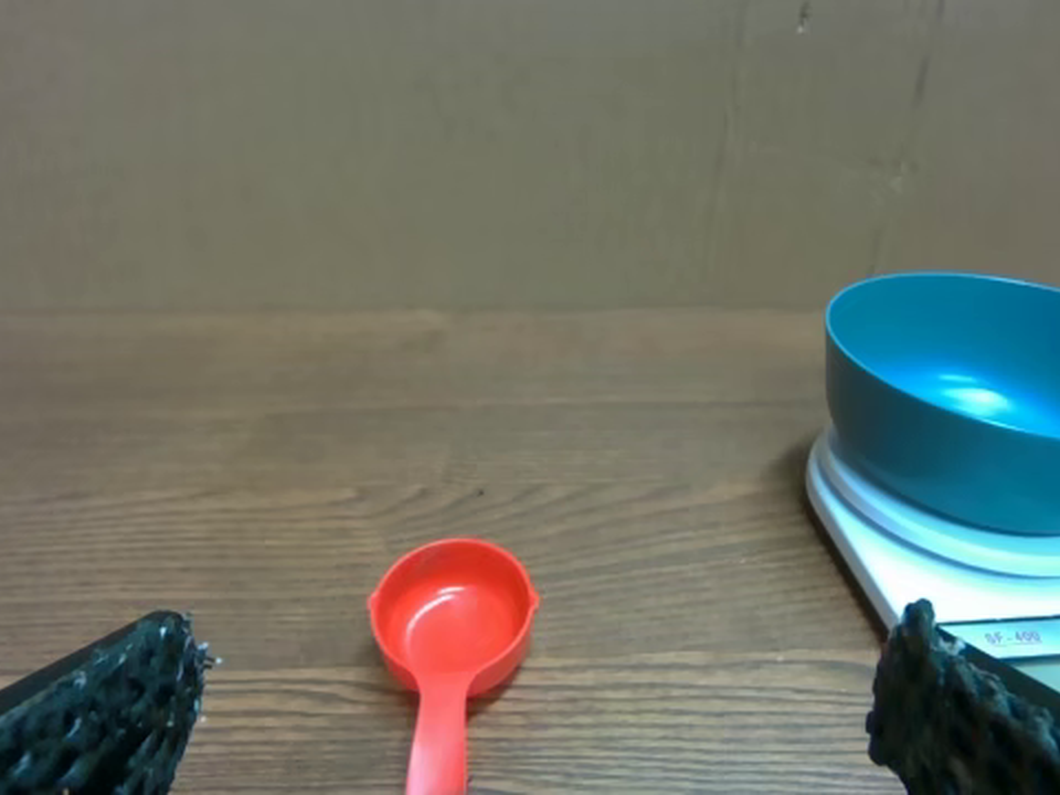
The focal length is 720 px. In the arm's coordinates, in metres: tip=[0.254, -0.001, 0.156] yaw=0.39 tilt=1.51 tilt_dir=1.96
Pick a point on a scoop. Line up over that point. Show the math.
Scoop: at (451, 603)
Where the gripper would land: below the picture
Gap right in the picture ≈ -0.039 m
Gap up in the picture ≈ 0.161 m
Picture right, in the arm's axes = (cos(yaw), sin(yaw)) = (cos(0.39), sin(0.39)) = (0.925, 0.380)
Picture up, in the arm's axes = (-sin(yaw), cos(yaw)) = (-0.380, 0.925)
Move = gap right * picture right + gap up * picture up = -0.039 * (0.925, 0.380) + 0.161 * (-0.380, 0.925) = (-0.097, 0.134) m
Goal = tip + move = (0.254, -0.001) + (-0.097, 0.134) = (0.157, 0.133) m
Distance to move = sqrt((-0.097)^2 + 0.134^2) = 0.165 m
Lined up before moving (within 0.02 m)? 0.165 >= 0.02, so no
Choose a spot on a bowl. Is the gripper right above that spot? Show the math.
Bowl: at (1030, 407)
Where the gripper would land: below the picture
Gap right in the picture ≈ 0.263 m
Gap up in the picture ≈ 0.267 m
Picture right, in the arm's axes = (cos(yaw), sin(yaw)) = (cos(0.39), sin(0.39)) = (0.925, 0.380)
Picture up, in the arm's axes = (-sin(yaw), cos(yaw)) = (-0.380, 0.925)
Move = gap right * picture right + gap up * picture up = 0.263 * (0.925, 0.380) + 0.267 * (-0.380, 0.925) = (0.142, 0.347) m
Goal = tip + move = (0.254, -0.001) + (0.142, 0.347) = (0.396, 0.346) m
Distance to move = sqrt(0.142^2 + 0.347^2) = 0.375 m
Lined up (within 0.02 m)? 0.375 >= 0.02, so no
